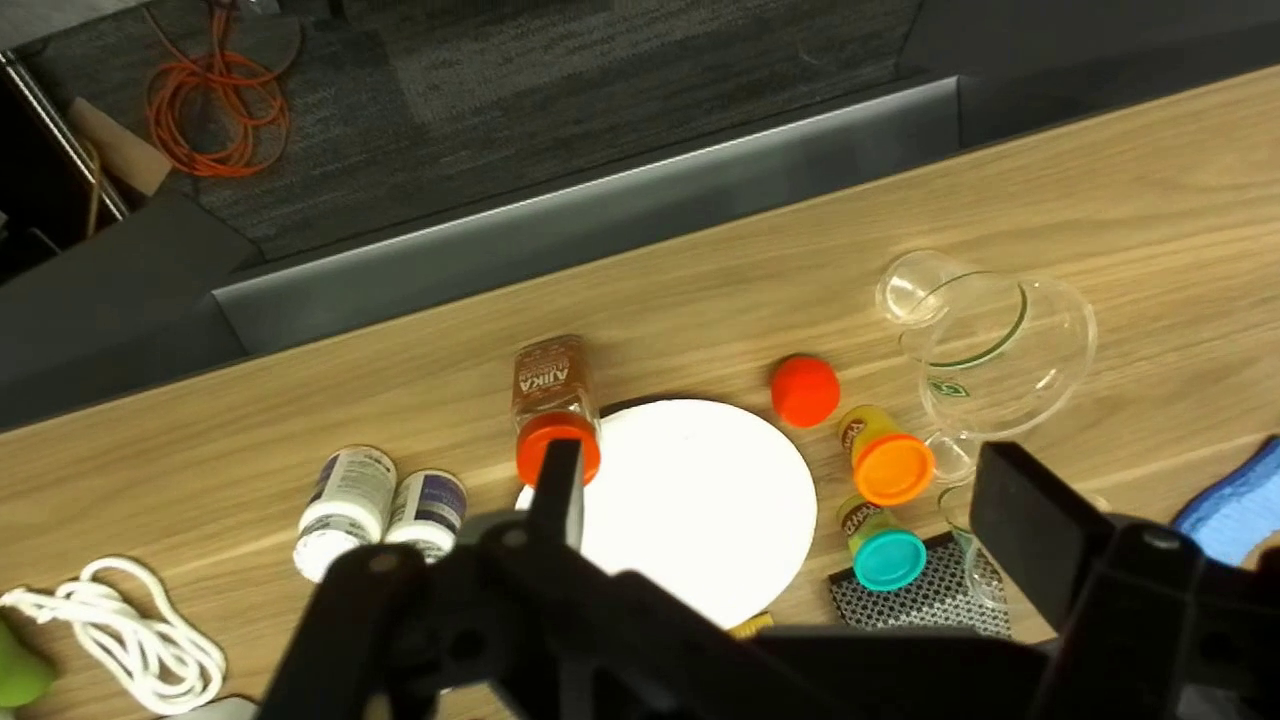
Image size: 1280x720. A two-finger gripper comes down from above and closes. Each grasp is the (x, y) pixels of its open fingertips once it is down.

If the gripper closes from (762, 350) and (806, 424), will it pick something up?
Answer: Yes

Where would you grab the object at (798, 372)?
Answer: [[746, 375], [849, 384]]

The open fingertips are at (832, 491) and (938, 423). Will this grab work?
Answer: Yes

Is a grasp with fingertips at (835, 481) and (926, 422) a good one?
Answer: Yes

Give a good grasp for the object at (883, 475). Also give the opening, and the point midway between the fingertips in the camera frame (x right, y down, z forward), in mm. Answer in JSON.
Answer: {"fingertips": [[835, 479], [924, 419]], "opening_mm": 71, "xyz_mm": [160, 58, 497]}

